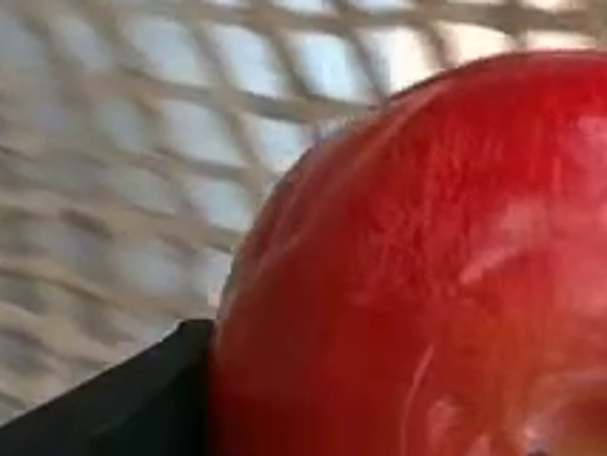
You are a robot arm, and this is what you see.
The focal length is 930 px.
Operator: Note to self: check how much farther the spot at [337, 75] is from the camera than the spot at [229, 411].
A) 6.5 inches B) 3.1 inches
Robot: A
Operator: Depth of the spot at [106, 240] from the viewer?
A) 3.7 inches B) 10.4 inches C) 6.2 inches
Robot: B
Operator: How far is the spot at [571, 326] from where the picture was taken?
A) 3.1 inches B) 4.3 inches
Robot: A
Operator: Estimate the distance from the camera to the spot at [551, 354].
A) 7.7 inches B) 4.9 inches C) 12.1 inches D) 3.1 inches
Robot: D
